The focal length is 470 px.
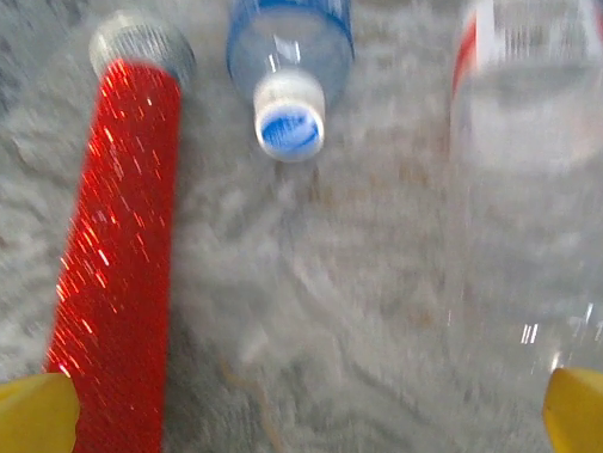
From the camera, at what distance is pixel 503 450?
15.3 centimetres

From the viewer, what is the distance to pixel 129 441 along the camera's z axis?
0.14 metres

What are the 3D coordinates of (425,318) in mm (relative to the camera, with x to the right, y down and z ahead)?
(48, 36, 181)

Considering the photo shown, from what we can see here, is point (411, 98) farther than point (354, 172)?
Yes

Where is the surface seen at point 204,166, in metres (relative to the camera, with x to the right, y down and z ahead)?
(-0.049, -0.030, 0.235)

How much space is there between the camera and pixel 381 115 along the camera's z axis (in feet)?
0.81

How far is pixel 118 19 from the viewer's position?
0.745 ft

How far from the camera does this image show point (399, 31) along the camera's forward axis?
28.7 cm

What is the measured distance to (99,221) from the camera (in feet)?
0.57

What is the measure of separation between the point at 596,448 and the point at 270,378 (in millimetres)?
114

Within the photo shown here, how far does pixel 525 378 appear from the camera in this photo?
0.543ft

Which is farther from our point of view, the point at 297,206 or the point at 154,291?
the point at 297,206

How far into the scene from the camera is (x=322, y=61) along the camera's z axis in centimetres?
20.8

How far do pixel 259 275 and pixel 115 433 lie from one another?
0.08 meters

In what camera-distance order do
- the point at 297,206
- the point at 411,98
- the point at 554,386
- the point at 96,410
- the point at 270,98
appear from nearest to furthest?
the point at 554,386 → the point at 96,410 → the point at 270,98 → the point at 297,206 → the point at 411,98

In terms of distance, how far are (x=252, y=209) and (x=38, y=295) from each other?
0.10 meters

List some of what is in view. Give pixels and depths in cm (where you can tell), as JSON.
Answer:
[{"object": "clear red-labelled bottle", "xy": [534, 114]}, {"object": "red glittery cylinder", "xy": [122, 293], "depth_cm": 16.4}, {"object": "blue-labelled bottle", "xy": [289, 42], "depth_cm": 20.6}]
